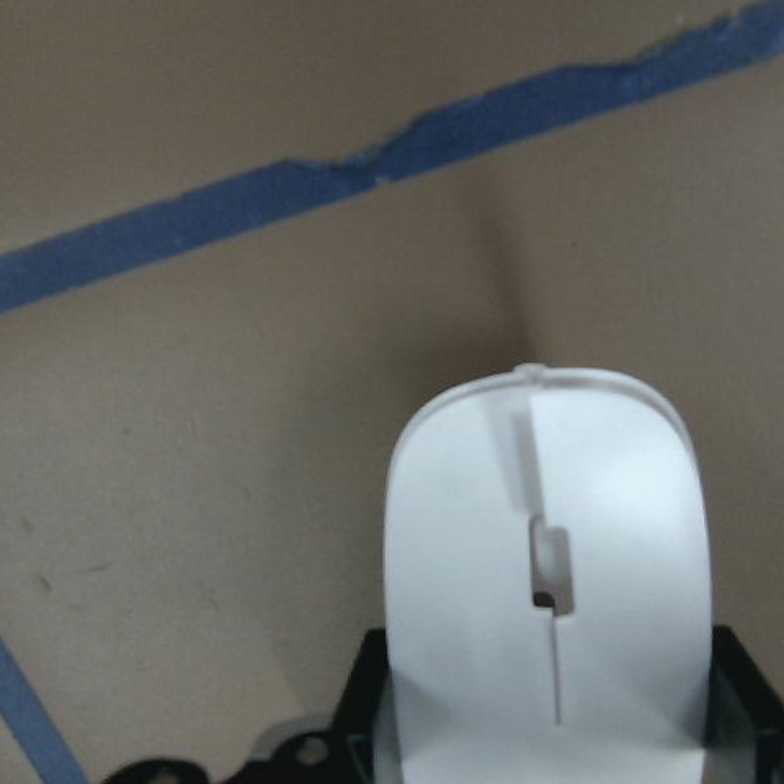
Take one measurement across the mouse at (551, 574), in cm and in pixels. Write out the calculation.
Real size ~ 5.7 cm
Edge pixels: (384, 574), (709, 574)
Size in pixels = 709 - 384 = 325 px
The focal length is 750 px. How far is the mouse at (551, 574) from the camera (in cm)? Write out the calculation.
Distance from the camera = focal length * real size / size in pixels = 750 * 5.7 / 325 = 13.2 cm
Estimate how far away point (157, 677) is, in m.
0.171
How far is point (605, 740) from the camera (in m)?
0.137
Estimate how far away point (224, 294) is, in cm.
14.6
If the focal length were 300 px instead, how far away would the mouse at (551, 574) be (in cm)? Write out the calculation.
Distance from the camera = focal length * real size / size in pixels = 300 * 5.7 / 325 = 5.3 cm
